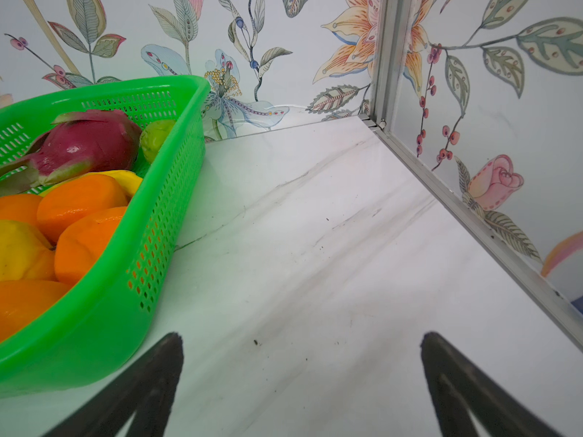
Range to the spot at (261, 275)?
22.4 centimeters
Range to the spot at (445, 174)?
34.8 centimeters
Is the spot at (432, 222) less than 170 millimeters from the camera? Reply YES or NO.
NO
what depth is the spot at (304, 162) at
34.1 centimeters
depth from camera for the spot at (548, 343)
16.3 centimeters
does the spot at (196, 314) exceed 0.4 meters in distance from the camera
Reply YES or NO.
NO
